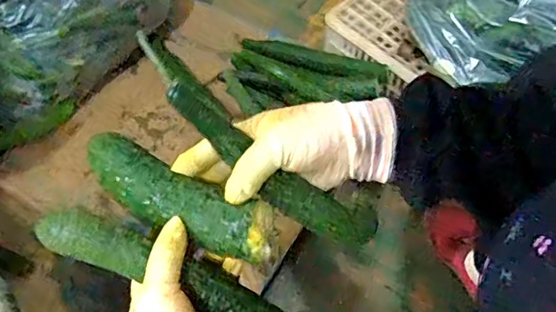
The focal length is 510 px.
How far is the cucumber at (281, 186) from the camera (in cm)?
39.3
